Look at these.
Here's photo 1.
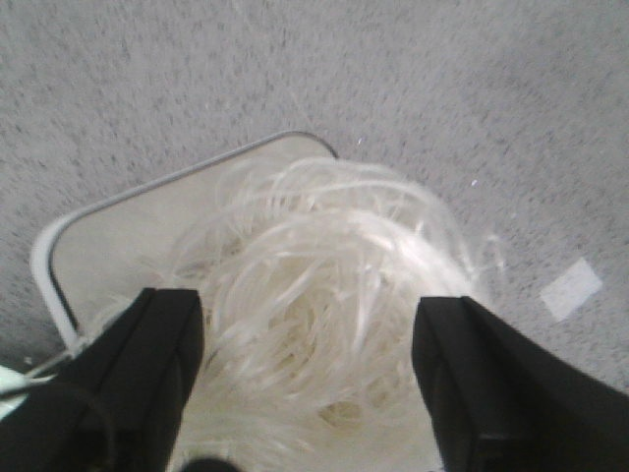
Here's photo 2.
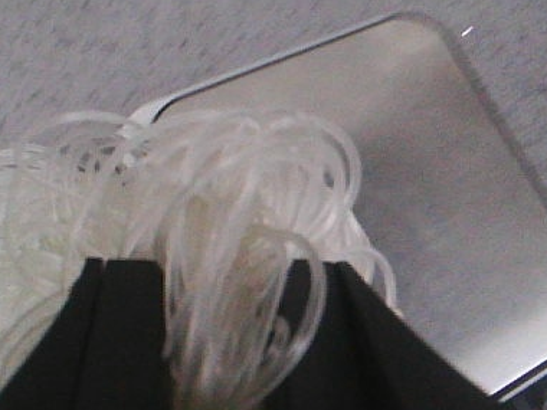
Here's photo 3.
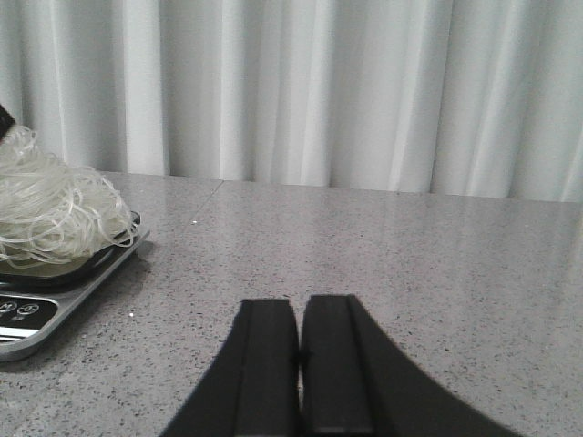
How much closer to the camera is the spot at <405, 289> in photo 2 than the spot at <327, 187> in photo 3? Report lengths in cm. 47.1 cm
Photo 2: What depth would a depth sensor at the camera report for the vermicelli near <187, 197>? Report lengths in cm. 12.1 cm
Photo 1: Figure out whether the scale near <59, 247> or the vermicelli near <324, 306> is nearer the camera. the vermicelli
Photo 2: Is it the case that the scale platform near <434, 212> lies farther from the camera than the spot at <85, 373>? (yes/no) yes
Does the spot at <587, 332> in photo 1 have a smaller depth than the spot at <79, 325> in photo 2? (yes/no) no
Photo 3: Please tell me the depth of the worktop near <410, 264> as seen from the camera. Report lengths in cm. 45.2 cm
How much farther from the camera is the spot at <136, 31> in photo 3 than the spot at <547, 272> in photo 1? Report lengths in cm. 36.8 cm
